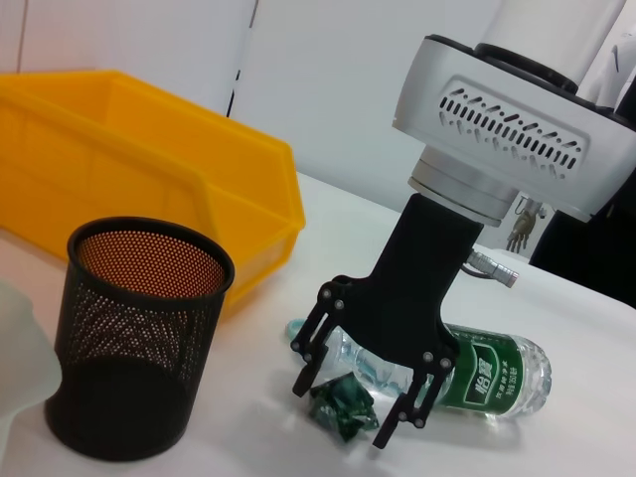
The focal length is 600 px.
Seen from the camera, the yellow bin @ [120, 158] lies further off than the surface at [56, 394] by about 9.5 centimeters.
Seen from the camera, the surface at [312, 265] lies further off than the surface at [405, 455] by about 20.6 centimeters.
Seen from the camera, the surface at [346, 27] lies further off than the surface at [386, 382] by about 38.1 centimeters.
